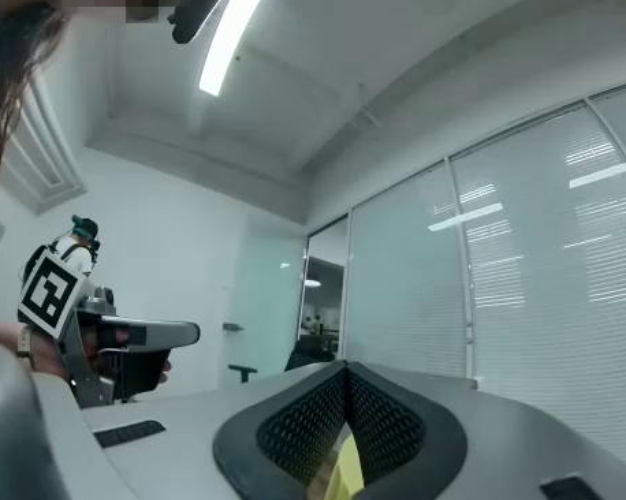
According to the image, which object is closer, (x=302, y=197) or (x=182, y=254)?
(x=182, y=254)

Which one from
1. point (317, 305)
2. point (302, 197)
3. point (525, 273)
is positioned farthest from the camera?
point (302, 197)

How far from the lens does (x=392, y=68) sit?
157.5cm

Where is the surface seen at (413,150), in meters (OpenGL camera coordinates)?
(0.889, 0.923, -1.649)

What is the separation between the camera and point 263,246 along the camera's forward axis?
103.24 inches

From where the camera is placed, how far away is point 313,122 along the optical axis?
8.217 feet

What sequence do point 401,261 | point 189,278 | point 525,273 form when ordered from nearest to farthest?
point 525,273, point 401,261, point 189,278

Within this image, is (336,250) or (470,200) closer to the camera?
(470,200)

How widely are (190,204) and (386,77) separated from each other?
253.0 centimetres

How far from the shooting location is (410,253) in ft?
4.57

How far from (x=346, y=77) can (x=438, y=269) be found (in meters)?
2.19

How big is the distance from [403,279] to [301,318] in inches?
62.82

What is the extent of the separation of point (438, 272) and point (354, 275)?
813 mm

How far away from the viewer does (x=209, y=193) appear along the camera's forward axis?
2.45m

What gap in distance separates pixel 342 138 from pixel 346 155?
0.887ft

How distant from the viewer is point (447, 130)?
1364 mm

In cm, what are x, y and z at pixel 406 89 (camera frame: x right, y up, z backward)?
(99.2, 185.8, -187.2)

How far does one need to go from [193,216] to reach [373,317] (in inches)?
87.03

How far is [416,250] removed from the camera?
136.3 cm

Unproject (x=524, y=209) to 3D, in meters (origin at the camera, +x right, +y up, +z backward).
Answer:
(1.134, 0.241, -0.773)

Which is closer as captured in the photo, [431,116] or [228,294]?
[431,116]

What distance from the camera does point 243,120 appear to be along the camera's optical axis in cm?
256.8

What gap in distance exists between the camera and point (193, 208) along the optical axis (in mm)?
2308
